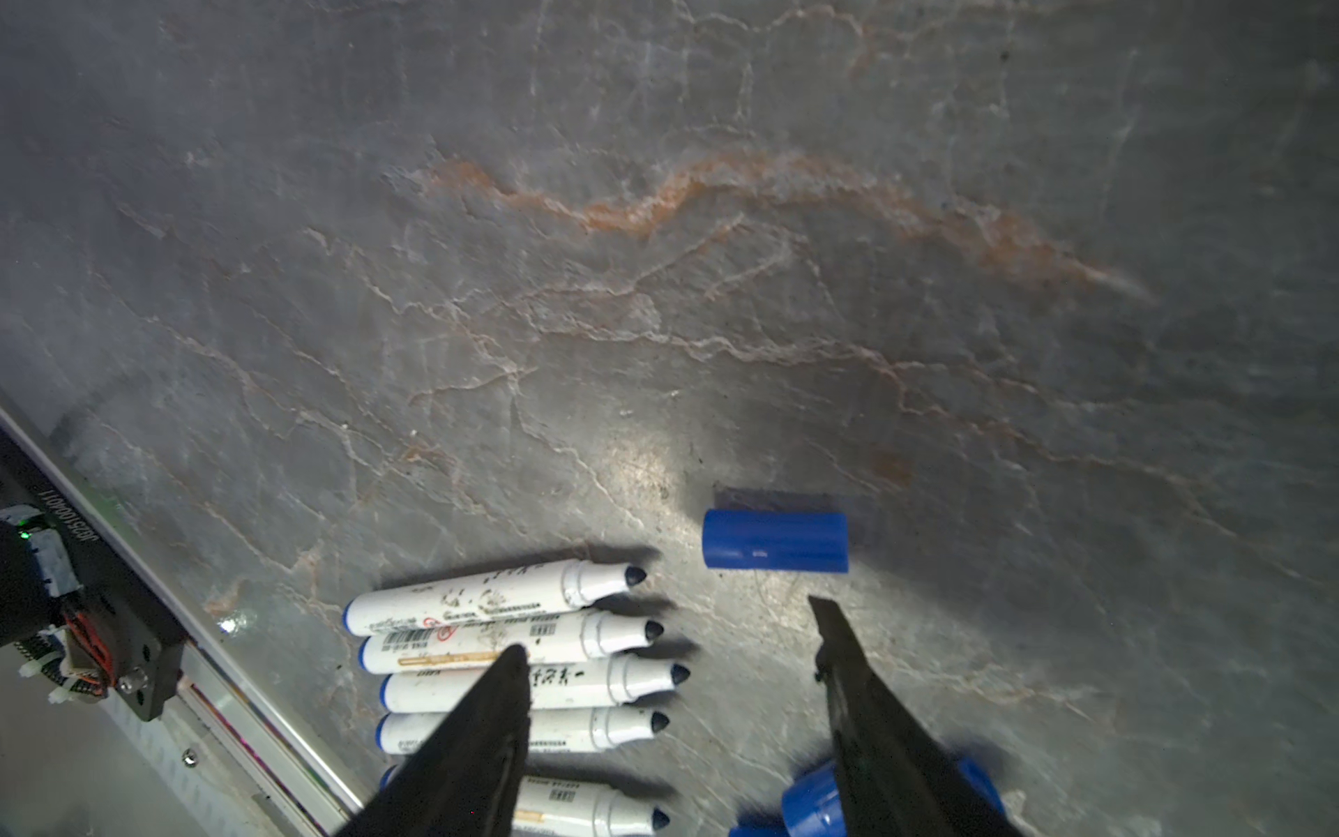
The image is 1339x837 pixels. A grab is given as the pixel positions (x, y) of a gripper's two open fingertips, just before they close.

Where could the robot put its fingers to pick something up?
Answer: [[770, 462], [779, 598]]

